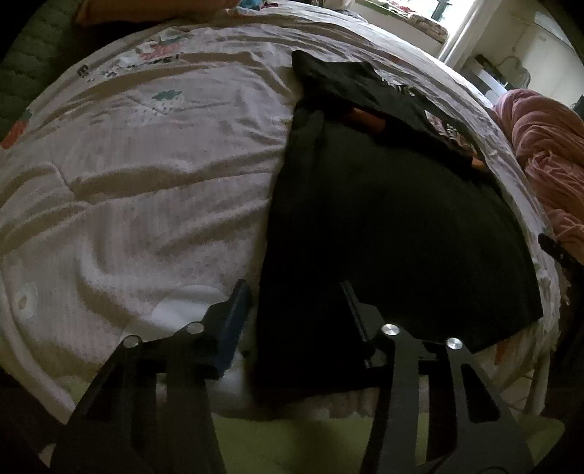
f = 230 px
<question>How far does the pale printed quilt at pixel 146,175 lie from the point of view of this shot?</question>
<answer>Approximately 130 mm</answer>
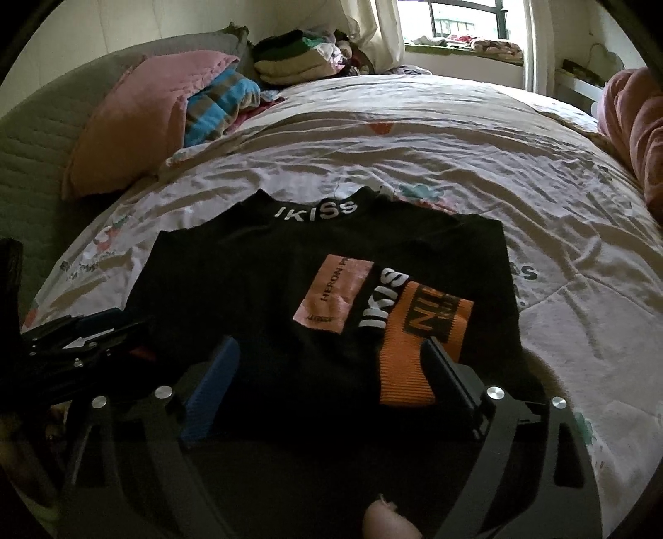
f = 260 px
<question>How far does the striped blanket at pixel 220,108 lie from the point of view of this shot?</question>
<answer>Approximately 565 mm</answer>
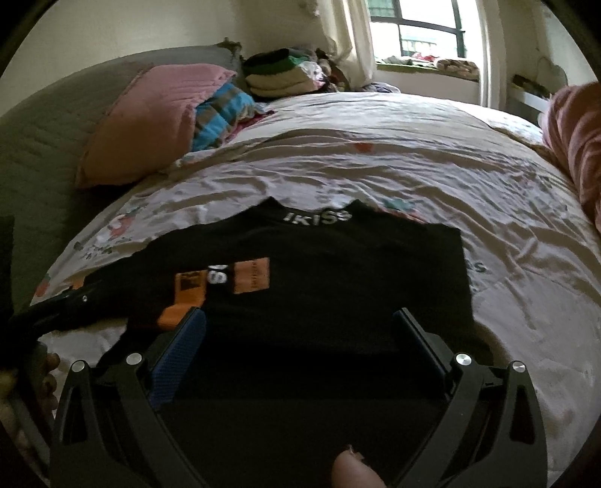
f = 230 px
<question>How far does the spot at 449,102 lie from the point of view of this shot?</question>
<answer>Approximately 1008 mm</answer>
